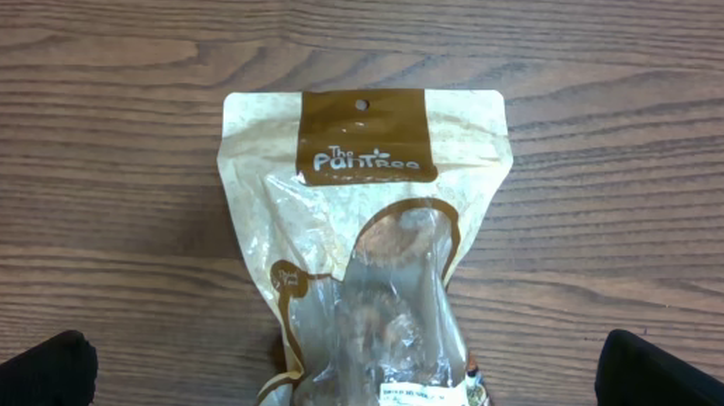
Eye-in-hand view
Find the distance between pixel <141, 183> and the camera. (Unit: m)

0.252 m.

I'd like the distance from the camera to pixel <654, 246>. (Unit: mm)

269 mm.

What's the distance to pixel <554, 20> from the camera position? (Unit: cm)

26.3 cm.

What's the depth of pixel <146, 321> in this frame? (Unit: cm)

25.4 cm.

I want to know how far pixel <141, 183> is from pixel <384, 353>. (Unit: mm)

163 mm.

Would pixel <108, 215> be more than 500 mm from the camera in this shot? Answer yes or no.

No.

